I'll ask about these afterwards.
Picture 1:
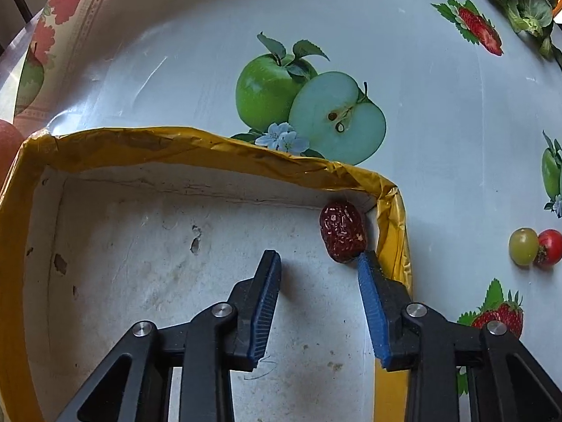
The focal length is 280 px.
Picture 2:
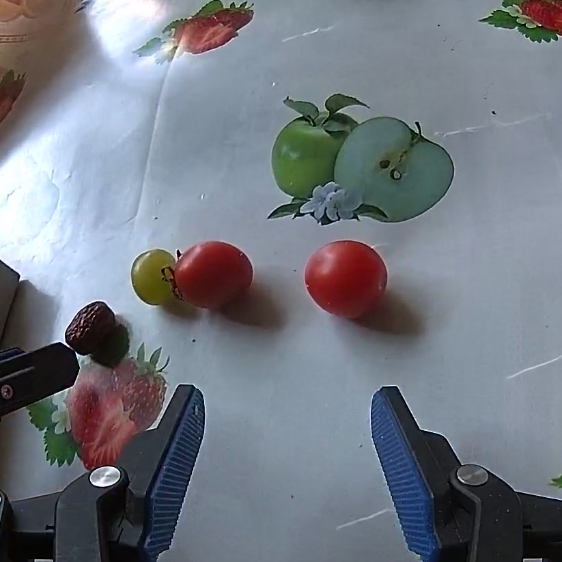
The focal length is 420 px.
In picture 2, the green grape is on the left.
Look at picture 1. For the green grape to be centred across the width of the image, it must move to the left.
